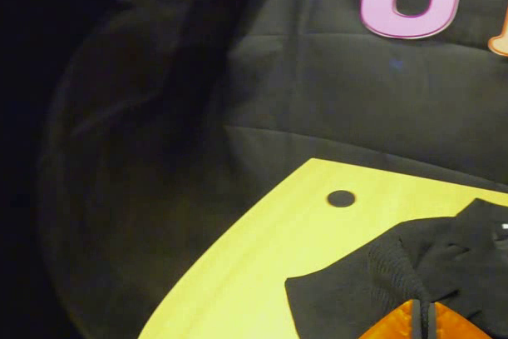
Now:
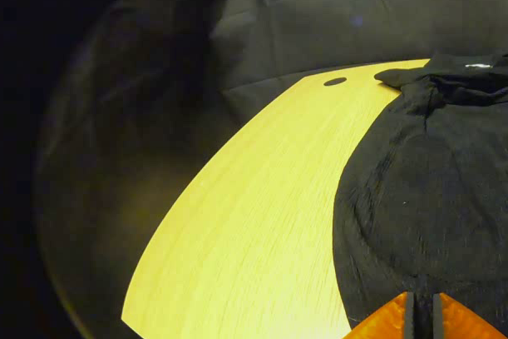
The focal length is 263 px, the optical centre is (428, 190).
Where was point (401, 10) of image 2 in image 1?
[449, 98]
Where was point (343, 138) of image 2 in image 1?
out of view
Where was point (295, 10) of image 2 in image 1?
[327, 55]
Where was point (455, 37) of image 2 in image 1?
[499, 150]
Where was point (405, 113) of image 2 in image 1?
out of view
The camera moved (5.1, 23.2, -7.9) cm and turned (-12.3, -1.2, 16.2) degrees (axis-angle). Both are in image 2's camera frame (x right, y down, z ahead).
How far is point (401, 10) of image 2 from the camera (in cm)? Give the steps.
Same point in image 1: (449, 98)
Lens distortion: too large to triangulate
Estimated depth ≈ 61.3 cm
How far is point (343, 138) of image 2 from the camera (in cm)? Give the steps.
Same point in image 1: out of view, so can't triangulate
Estimated depth ≈ 29.1 cm
